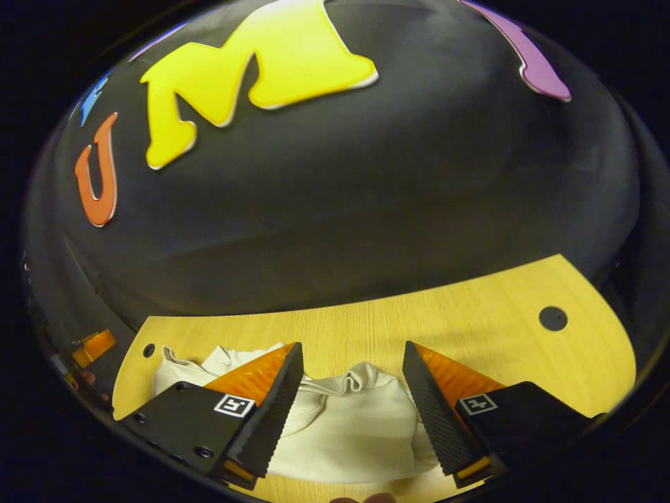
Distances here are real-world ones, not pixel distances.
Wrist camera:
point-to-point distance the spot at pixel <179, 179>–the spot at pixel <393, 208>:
335 mm
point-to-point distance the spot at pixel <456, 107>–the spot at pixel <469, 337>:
347 mm
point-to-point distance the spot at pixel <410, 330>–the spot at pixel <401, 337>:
19 mm
